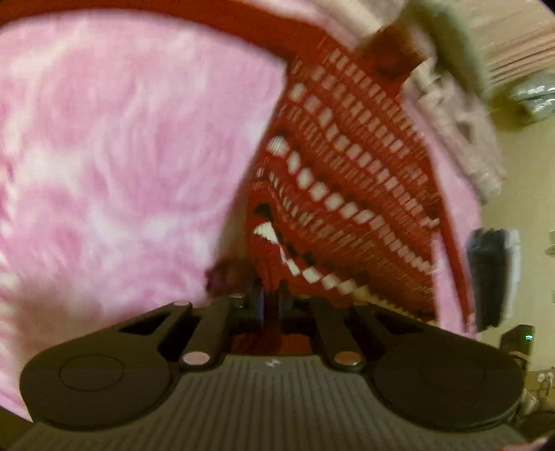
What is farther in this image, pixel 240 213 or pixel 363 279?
pixel 363 279

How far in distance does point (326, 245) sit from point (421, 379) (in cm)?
20.8

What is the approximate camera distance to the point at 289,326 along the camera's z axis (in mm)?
97

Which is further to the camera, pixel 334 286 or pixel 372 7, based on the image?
pixel 372 7

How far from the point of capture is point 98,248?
14.4 centimetres

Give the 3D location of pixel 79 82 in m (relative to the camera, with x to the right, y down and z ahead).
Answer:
(-0.159, -0.114, 0.147)

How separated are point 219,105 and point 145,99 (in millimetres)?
70

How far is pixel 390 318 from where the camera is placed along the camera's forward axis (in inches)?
3.17

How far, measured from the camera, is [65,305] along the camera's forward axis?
0.122m

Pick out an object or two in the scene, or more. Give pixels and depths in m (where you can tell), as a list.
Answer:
- pale garment (454, 114): 0.572 m
- red knitted sweater (350, 194): 0.285 m
- cream floor (527, 194)
- pink flowered blanket (121, 156): 0.164 m

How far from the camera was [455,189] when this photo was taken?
2.115 ft

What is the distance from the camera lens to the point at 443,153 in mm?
643

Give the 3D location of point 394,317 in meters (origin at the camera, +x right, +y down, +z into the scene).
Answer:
(0.043, 0.034, 0.080)

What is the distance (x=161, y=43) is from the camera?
0.198 m

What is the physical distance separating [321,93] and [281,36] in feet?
0.343

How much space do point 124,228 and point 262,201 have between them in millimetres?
110

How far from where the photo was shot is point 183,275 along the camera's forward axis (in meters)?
0.174

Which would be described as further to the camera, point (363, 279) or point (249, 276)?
point (363, 279)
